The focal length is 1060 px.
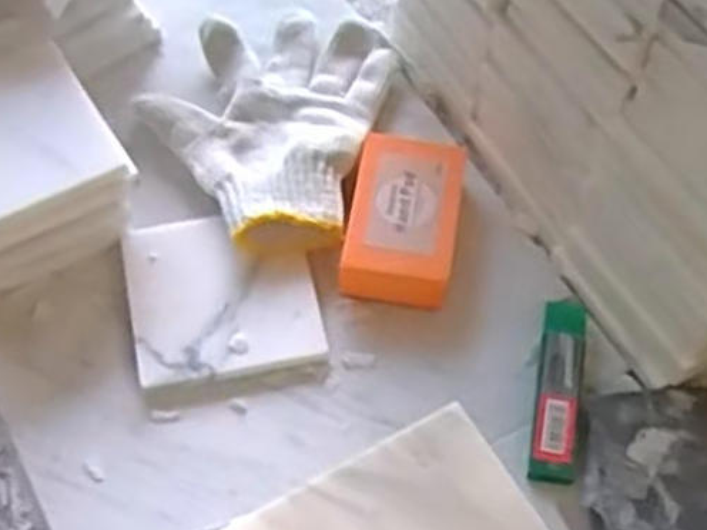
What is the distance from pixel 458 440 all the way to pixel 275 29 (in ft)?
1.500

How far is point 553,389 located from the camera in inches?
21.53

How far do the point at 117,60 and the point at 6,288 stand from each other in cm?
17.2

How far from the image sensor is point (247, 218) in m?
0.575

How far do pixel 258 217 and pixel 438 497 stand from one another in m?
0.314

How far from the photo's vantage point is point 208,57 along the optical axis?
0.671m

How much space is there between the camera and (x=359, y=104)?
0.653 m

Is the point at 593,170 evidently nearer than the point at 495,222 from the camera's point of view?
Yes

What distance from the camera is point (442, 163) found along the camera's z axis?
606 mm

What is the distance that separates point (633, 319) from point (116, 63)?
13.86 inches

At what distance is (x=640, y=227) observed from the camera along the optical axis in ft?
1.712

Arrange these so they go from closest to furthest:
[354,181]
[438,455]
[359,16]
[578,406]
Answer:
[438,455]
[578,406]
[354,181]
[359,16]

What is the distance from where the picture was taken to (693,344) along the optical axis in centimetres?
52.2

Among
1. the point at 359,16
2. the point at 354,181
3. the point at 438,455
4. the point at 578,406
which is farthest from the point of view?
the point at 359,16

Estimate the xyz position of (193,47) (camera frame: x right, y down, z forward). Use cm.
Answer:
(-10.4, -14.1, 69.5)

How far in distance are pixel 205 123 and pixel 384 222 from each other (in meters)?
0.132

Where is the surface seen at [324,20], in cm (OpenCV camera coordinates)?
(-1.9, -15.8, 69.5)

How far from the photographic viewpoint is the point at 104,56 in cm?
65.9

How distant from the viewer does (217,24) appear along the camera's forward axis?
66.6 centimetres

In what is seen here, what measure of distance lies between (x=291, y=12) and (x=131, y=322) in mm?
250

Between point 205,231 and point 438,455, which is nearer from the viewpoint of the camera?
point 438,455

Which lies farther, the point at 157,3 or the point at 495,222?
the point at 157,3

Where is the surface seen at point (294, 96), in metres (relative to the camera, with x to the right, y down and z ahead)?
(-0.036, -0.103, 0.657)
